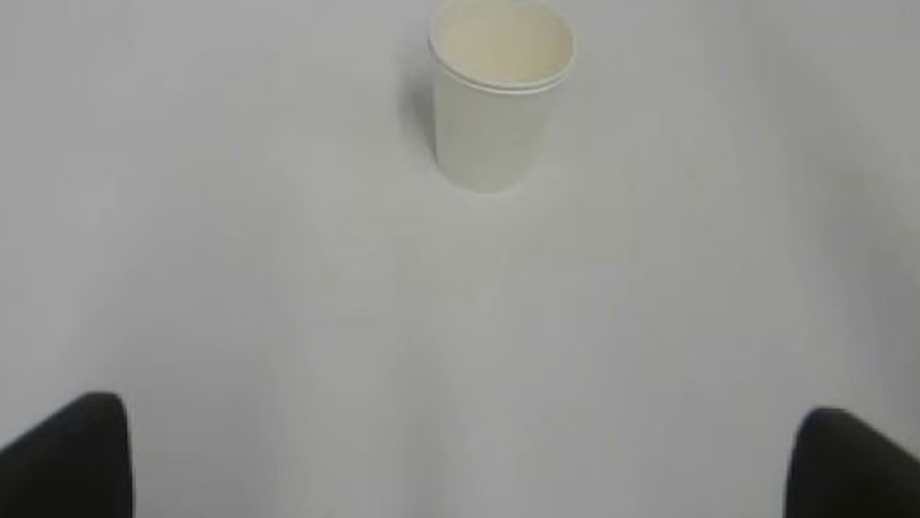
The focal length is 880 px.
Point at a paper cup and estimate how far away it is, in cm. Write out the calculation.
Location: (502, 49)
Edges: (434, 92), (557, 92)
Size in the image = 557 - 434 = 123 px
Actual size ≈ 5.7 cm
Distance = focal length * actual size / size in the image = 880 * 5.7 / 123 = 40.8 cm
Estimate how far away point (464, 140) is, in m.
0.417
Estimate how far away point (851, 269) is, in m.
0.430
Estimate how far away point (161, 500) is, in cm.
33.0
